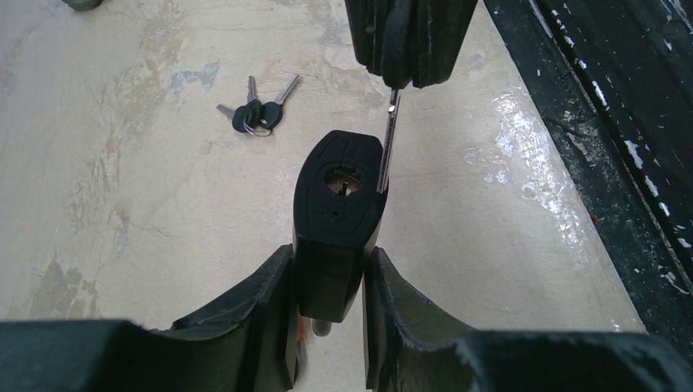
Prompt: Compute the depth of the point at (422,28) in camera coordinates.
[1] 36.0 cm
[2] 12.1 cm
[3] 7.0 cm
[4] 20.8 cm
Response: [3]

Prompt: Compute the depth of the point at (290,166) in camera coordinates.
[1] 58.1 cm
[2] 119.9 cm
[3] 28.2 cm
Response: [3]

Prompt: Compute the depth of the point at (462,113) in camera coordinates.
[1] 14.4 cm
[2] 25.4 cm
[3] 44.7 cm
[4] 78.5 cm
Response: [2]

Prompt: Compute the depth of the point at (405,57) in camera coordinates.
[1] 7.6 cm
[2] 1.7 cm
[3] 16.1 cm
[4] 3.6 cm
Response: [1]

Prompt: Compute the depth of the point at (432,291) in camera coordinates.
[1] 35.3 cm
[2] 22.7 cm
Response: [2]

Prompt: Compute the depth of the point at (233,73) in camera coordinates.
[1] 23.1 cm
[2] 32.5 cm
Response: [2]

